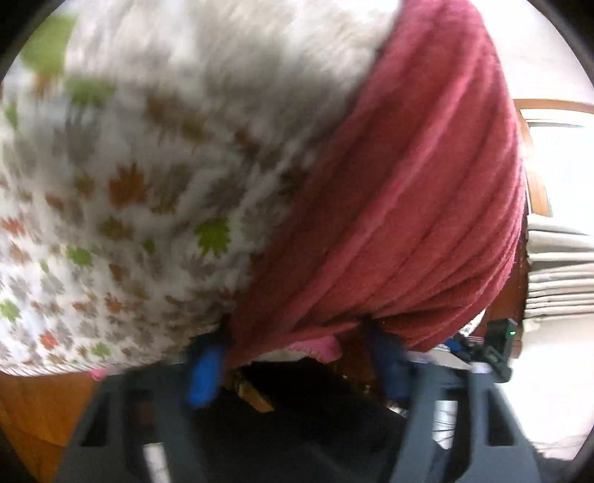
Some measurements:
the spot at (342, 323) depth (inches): 4.3
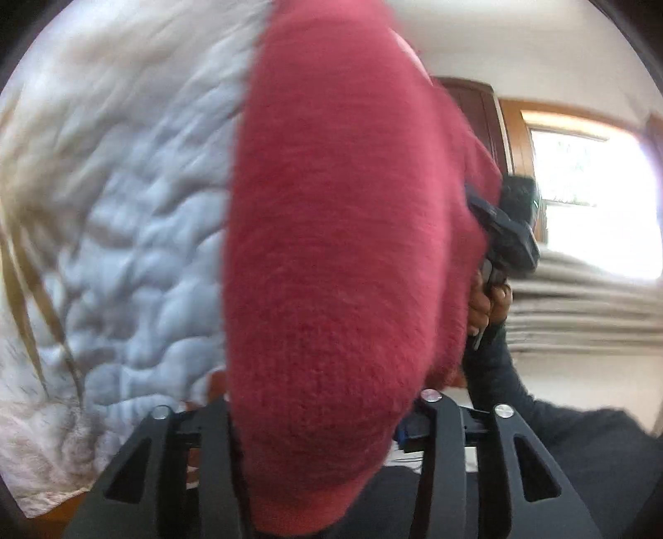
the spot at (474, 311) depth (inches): 9.4
